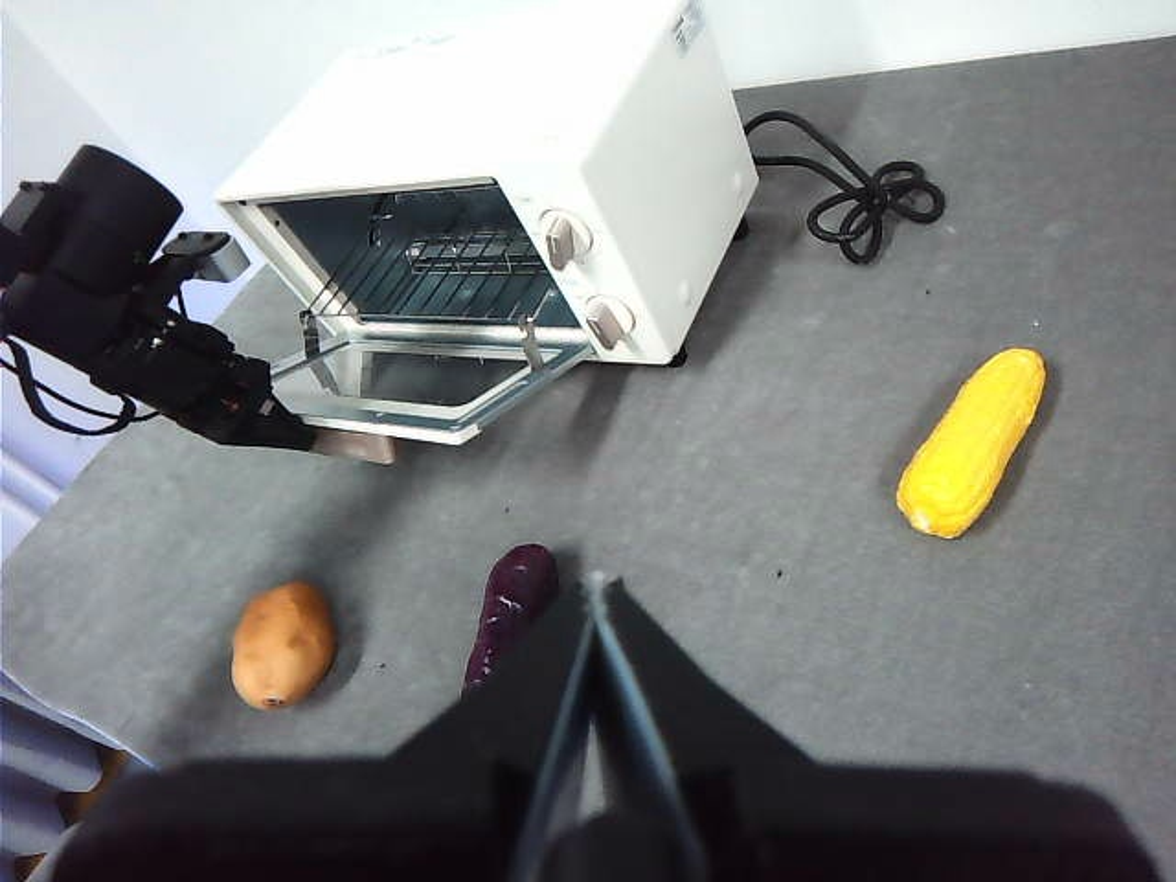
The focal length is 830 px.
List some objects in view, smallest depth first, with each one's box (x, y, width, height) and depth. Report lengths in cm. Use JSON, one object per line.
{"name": "yellow corn", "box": [897, 349, 149, 189], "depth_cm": 44.6}
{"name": "purple eggplant", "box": [463, 544, 96, 147], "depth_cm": 51.2}
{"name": "brown potato", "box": [232, 582, 104, 127], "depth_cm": 54.6}
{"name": "white toaster oven", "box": [219, 0, 538, 443], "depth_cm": 73.4}

